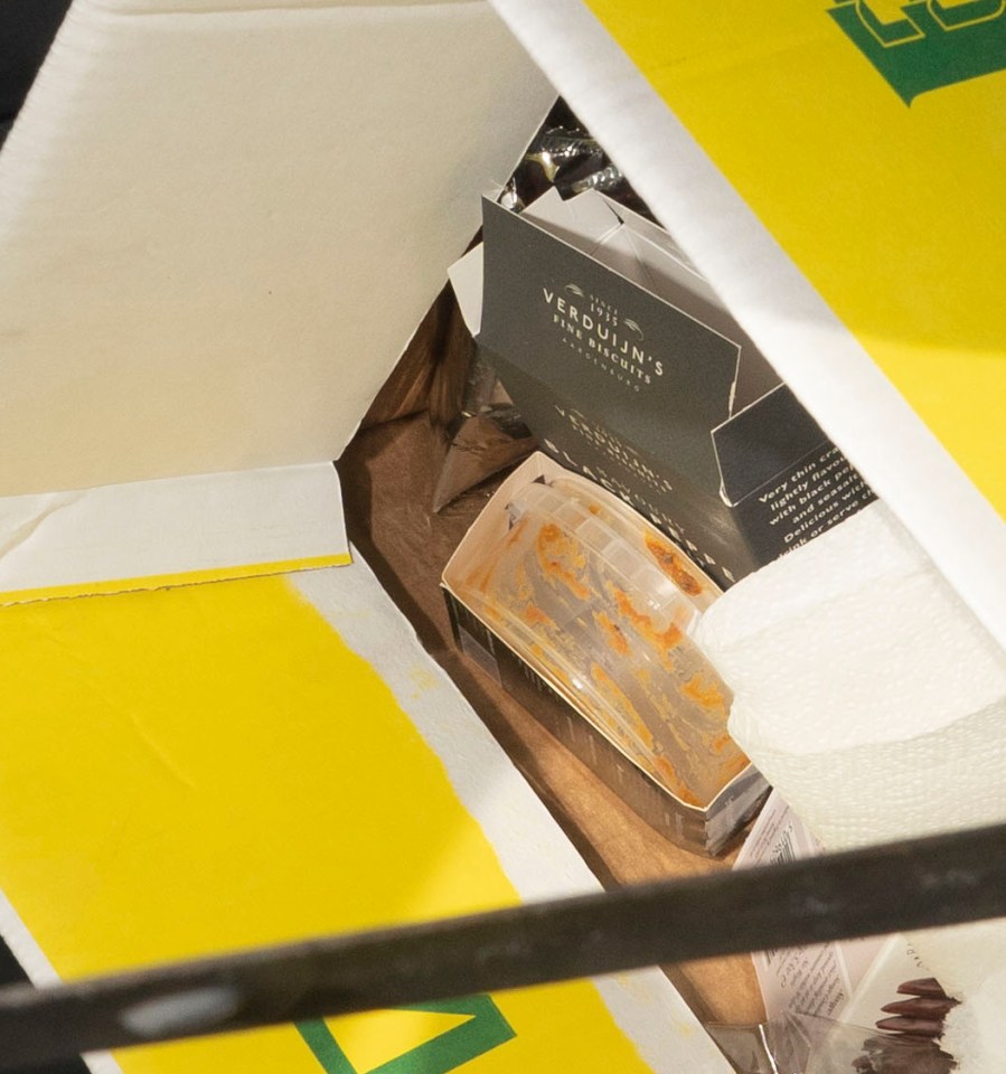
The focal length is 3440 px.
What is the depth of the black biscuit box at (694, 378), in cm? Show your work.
Endpoints: (485, 201), (774, 560)
True size ≈ 15.3 cm
Apparent size = √((774 - 485)² + (560 - 201)²) = 461 px
Depth = focal length · true size / apparent size = 3440 · 15.3 / 461 = 114.2 cm
